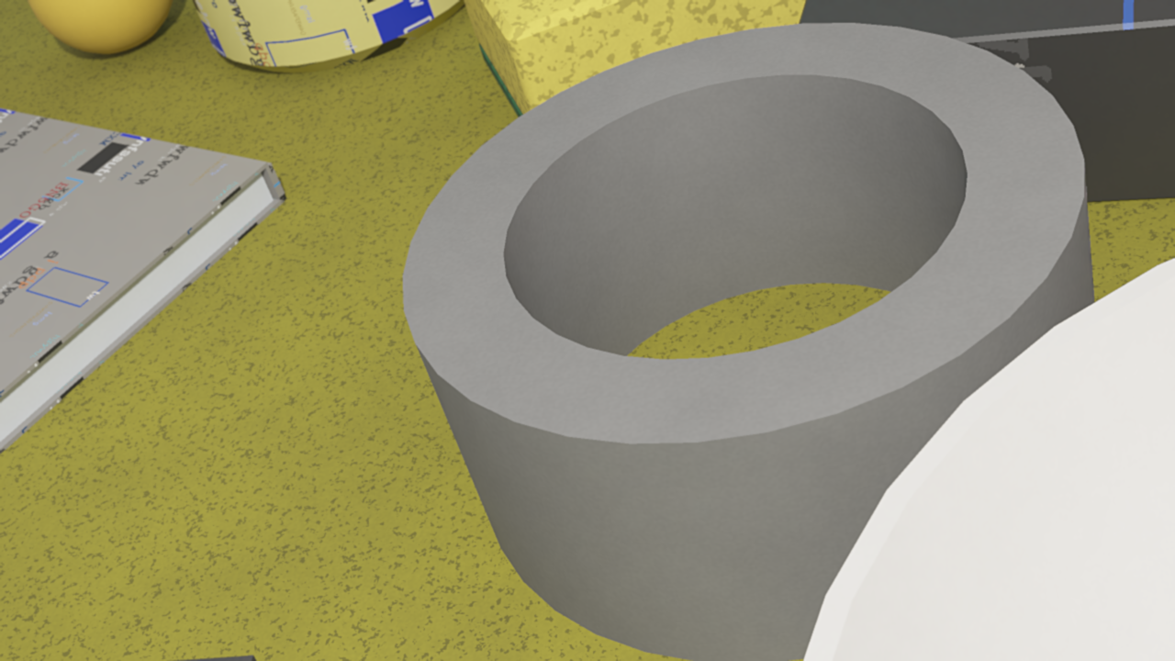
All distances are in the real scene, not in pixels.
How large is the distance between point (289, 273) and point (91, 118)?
0.122 metres

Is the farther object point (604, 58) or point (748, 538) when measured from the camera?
point (604, 58)

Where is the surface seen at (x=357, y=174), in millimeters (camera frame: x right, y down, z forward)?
(-56, -38, 396)

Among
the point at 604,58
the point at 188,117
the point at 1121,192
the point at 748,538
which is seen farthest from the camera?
the point at 188,117

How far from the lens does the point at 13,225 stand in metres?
0.395

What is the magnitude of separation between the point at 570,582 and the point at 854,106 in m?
0.098

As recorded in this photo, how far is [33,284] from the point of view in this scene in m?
0.371

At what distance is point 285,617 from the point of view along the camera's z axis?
0.933 ft

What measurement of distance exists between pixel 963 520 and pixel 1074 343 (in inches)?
1.07

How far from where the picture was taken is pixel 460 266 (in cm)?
26.8

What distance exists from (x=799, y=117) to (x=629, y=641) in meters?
0.100

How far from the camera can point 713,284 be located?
319 millimetres

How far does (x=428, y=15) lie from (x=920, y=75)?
0.630ft

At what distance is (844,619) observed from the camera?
6.88 inches

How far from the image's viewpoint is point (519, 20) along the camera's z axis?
35.6cm

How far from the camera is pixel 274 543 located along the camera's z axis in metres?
0.300

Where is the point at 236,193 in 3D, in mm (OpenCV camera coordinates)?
(-83, -32, 382)

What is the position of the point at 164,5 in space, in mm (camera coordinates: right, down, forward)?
(-124, -95, 475)

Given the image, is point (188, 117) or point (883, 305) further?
point (188, 117)

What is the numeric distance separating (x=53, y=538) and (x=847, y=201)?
0.167m

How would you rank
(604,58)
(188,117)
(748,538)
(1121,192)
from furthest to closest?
(188,117), (604,58), (1121,192), (748,538)

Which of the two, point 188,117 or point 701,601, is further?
point 188,117

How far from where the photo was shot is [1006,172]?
250 mm
